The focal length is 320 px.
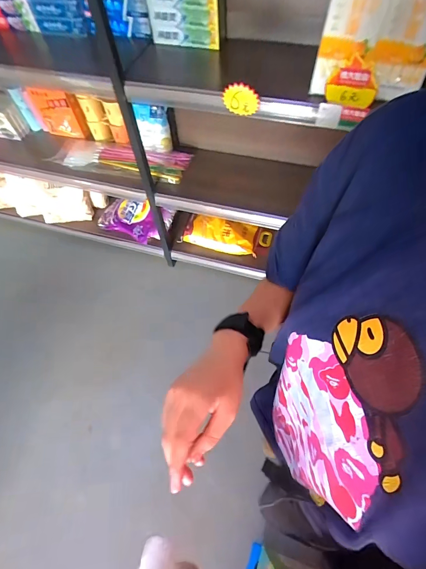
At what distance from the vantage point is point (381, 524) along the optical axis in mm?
209

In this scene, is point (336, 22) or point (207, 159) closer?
point (336, 22)

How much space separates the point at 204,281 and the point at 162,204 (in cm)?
44.9

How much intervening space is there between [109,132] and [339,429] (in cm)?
143.0

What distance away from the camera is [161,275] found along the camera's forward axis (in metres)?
1.56

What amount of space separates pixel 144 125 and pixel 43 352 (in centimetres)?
105.0

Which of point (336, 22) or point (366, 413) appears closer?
point (366, 413)

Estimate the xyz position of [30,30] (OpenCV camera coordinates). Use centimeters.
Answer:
(-62.9, -87.5, 110.1)

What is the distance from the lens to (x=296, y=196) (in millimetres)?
1276

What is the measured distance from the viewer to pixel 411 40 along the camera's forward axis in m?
0.70

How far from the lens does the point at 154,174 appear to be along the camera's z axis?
125.1 cm

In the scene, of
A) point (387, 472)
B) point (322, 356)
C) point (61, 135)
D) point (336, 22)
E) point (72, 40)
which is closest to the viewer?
point (387, 472)

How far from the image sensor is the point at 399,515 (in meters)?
0.20

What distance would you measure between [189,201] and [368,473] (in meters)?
1.14

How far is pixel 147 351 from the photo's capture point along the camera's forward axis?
151.4cm

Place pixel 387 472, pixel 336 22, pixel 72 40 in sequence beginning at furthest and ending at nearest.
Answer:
pixel 72 40 → pixel 336 22 → pixel 387 472

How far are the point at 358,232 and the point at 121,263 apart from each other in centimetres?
141.0

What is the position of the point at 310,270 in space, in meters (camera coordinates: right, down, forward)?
(0.096, -0.013, 0.312)

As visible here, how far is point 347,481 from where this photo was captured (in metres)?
0.24

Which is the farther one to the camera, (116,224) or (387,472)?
(116,224)

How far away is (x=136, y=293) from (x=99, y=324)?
0.22 metres

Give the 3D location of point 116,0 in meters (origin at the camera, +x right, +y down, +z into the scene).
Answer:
(-0.285, -0.836, 0.940)

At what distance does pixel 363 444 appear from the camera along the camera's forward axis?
0.23 metres
